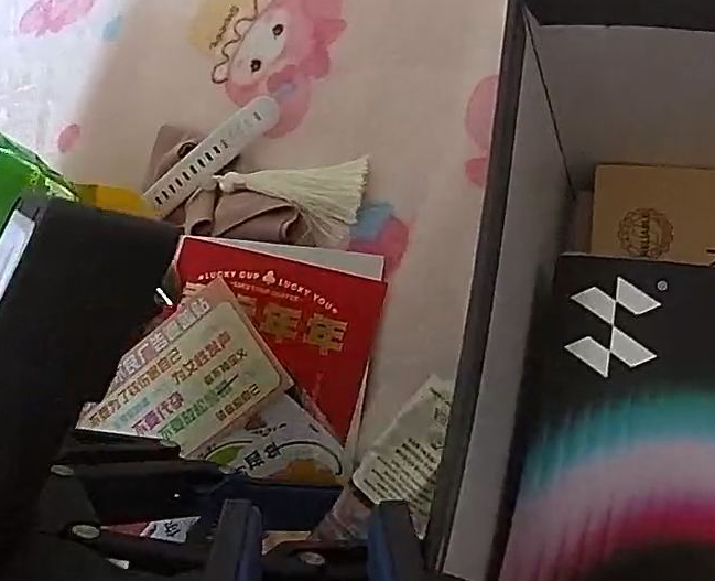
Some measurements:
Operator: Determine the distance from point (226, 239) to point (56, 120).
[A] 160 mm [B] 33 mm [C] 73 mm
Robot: [A]
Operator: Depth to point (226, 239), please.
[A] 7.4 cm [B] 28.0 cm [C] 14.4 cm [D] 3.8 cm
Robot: [B]
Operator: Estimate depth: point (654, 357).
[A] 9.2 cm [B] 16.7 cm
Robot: [B]
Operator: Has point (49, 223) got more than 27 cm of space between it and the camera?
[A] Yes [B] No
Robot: [B]
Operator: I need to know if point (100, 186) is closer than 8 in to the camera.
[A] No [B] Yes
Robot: [A]
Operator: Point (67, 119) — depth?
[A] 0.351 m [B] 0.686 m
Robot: [A]
